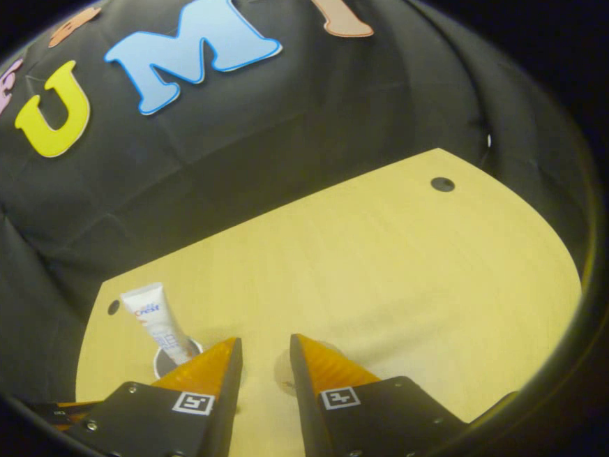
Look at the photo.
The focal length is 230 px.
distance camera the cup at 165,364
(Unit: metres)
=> Looks like 0.191 metres.
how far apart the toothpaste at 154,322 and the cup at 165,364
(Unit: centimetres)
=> approx 9.1 centimetres
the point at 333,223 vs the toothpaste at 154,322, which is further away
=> The point at 333,223 sits farther back.
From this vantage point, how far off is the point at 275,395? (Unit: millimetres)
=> Somewhere near 203 millimetres.
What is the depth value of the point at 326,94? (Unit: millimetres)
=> It's about 448 millimetres away.
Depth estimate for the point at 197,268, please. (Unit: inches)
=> Close to 18.8 inches.
